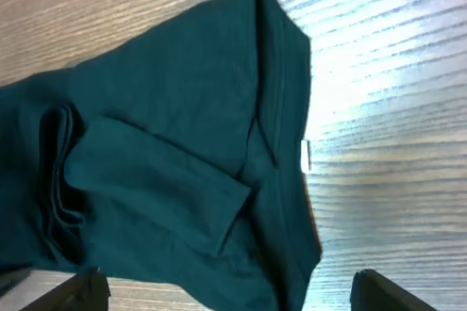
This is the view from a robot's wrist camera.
[request] Tell me whether the black garment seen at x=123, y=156 is left or right of the end effector.
[reply] Left
[request] What forward distance along the gripper's axis separates the fingertips from the black garment?
[reply] Roughly 20.6 cm
